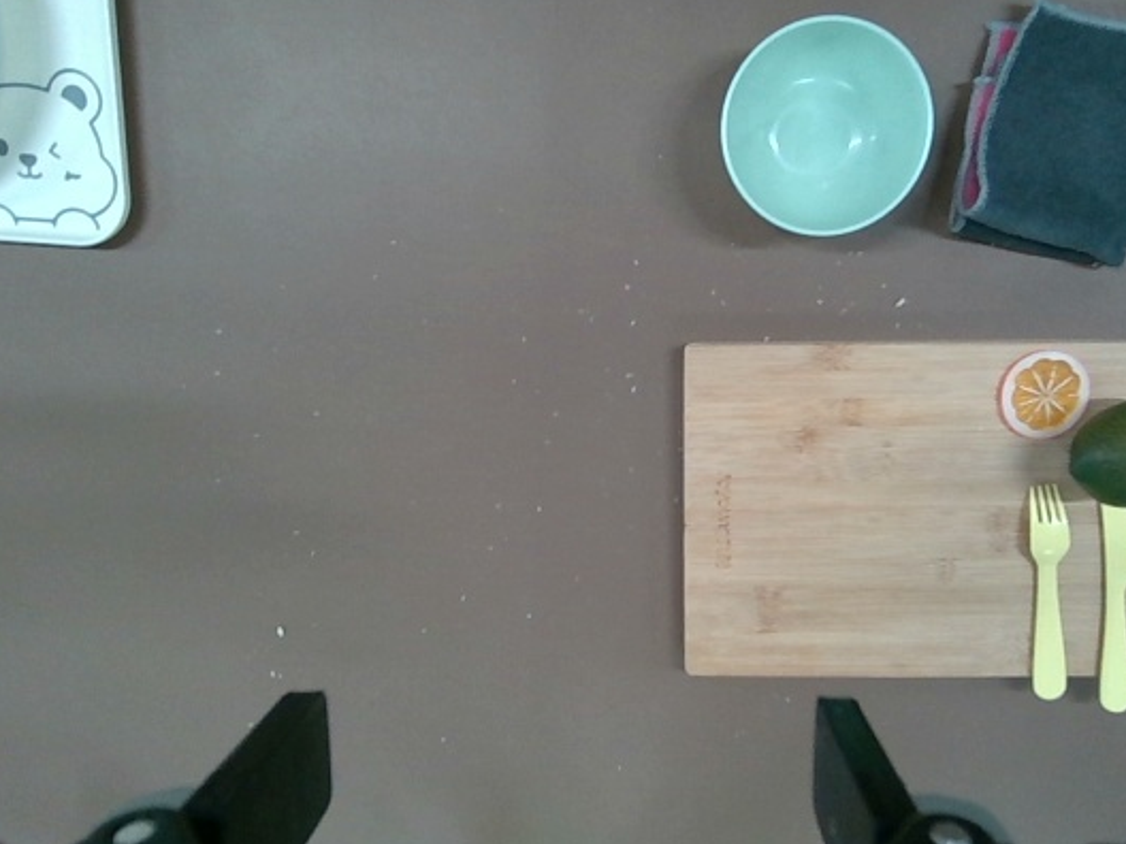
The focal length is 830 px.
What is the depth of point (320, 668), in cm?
62.0
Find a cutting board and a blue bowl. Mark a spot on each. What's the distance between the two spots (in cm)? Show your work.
Cutting board: pixel (858, 476), depth ≈ 55.1 cm
Blue bowl: pixel (826, 126), depth ≈ 50.5 cm
Difference across the image ≈ 22.0 cm
Depth difference = 55.1 − 50.5 = 4.6 cm
Straight-line distance = √(difference across the image² + depth difference²) = √(22.0² + 4.6²) = 22.5 cm
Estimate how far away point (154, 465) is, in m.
0.588
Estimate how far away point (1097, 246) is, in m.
0.505
